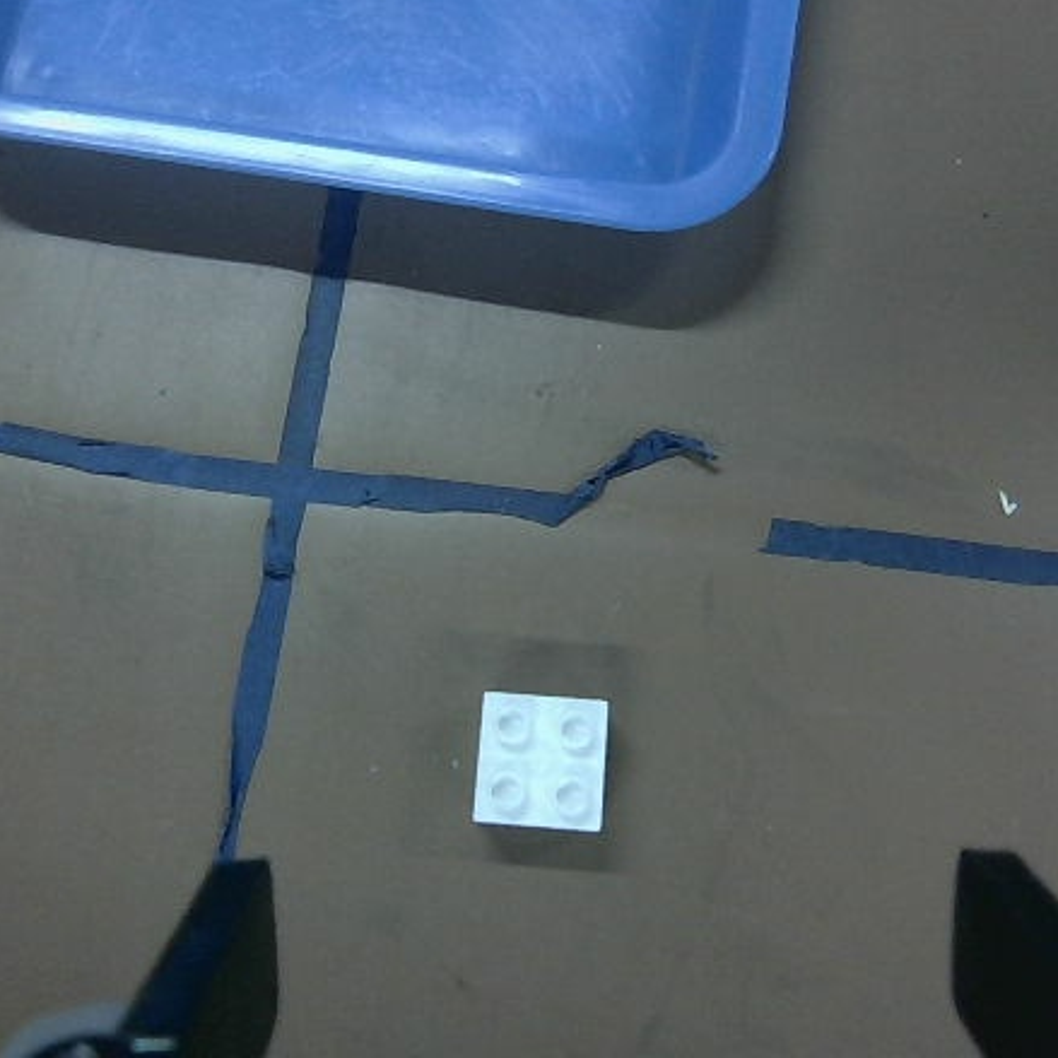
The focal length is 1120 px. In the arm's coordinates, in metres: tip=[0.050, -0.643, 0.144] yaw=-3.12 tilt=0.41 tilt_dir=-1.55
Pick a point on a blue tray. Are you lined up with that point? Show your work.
Blue tray: at (560, 59)
Spot straight below the gripper: (575, 856)
Offset right in the image ~ 0.002 m
Offset up in the image ~ 0.238 m
Image right, in the arm's axes = (cos(yaw), sin(yaw)) = (cos(-3.12), sin(-3.12)) = (-1.000, -0.022)
Image up, in the arm's axes = (-sin(yaw), cos(yaw)) = (0.022, -1.000)
Move = offset right * image right + offset up * image up = 0.002 * (-1.000, -0.022) + 0.238 * (0.022, -1.000) = (0.003, -0.238) m
Target = tip + move = (0.050, -0.643) + (0.003, -0.238) = (0.053, -0.881) m
Length of the move = sqrt(0.003**2 + (-0.238)**2) = 0.238 m
Lined up (within 0.02 m)? 0.238 >= 0.02, so no
